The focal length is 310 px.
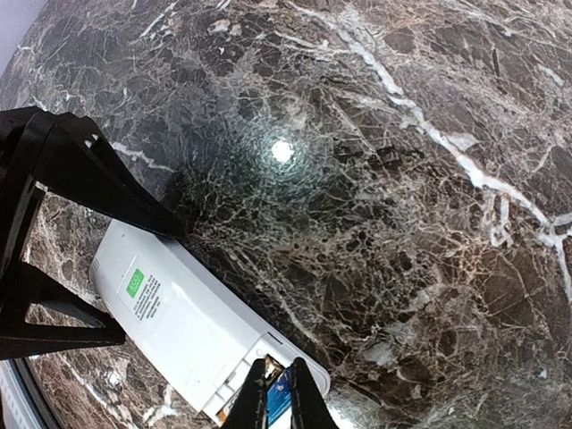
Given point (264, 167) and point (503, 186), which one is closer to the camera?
point (503, 186)

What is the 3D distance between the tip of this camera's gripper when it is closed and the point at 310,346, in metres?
0.033

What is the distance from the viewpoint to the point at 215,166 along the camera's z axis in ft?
0.498

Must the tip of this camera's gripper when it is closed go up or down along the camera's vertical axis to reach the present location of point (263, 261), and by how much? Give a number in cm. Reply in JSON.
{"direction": "up", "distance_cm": 3.1}

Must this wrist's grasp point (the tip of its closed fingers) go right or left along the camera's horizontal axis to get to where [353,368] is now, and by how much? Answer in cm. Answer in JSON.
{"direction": "right", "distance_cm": 3.2}

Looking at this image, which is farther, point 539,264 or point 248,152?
point 248,152

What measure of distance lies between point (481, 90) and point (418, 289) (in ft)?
0.308

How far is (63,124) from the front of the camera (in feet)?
0.316

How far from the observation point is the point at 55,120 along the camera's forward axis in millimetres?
94

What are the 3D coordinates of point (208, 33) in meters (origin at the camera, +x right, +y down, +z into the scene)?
(-0.044, -0.117, 0.170)

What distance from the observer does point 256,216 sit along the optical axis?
140 millimetres

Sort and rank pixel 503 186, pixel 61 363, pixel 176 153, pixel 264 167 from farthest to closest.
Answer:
pixel 61 363, pixel 176 153, pixel 264 167, pixel 503 186

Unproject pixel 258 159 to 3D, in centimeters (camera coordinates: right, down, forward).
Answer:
(-0.9, -2.6, 14.4)

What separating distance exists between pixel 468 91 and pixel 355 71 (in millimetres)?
55

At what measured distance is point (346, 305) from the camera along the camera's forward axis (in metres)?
0.121

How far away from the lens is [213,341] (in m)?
0.120

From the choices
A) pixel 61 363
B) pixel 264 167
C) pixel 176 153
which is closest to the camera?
pixel 264 167

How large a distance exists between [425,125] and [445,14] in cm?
7.0

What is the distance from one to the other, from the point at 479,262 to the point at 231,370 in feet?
0.366

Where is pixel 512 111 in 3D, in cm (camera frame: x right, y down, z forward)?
(10.6, -4.7, 10.4)

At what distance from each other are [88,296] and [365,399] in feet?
0.591

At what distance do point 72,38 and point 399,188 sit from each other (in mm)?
360

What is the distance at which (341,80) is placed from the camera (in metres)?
0.135

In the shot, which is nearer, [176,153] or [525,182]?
[525,182]

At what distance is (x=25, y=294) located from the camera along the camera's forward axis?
123 millimetres

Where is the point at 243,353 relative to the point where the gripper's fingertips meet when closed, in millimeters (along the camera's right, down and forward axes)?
(-14, 4, 22)

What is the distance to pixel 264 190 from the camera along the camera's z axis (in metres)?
0.141
